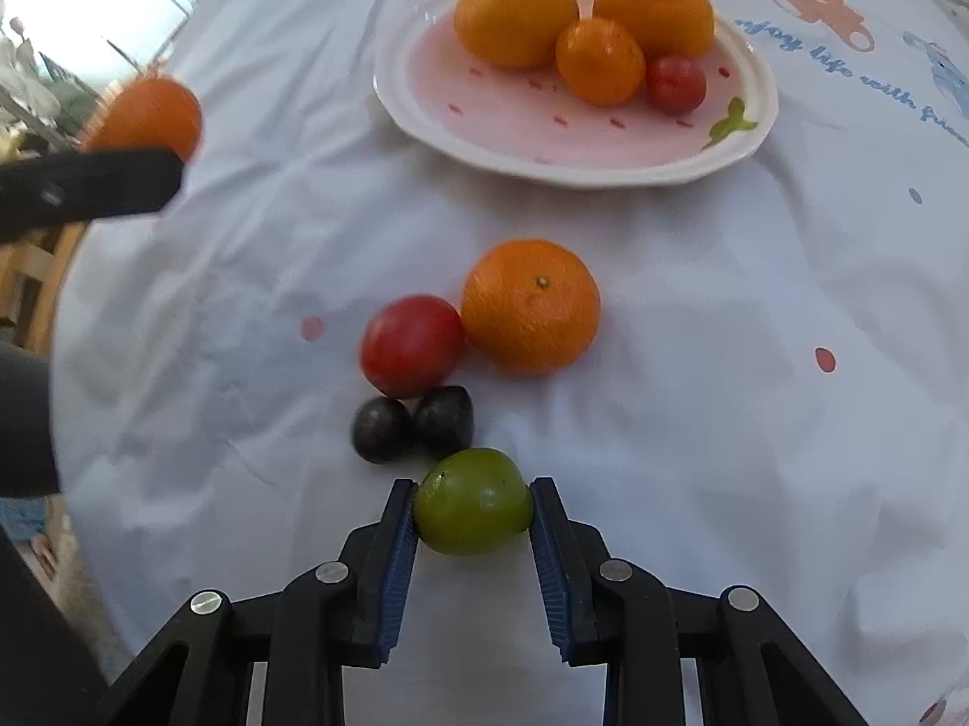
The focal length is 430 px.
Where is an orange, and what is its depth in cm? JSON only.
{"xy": [530, 307], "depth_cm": 12.2}
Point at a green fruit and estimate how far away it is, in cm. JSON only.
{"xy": [474, 510], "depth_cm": 10.7}
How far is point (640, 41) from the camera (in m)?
0.141
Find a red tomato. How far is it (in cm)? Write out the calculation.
Location: (412, 345)
Edges: (364, 376), (460, 316)
Size in the image = √((460 − 364)² + (376 − 316)²) = 113 px
True size ≈ 3.6 cm
Depth = focal length × true size / size in the image = 430 × 3.6 / 113 = 13.7 cm
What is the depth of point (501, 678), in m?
0.114
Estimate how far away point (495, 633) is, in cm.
11.8
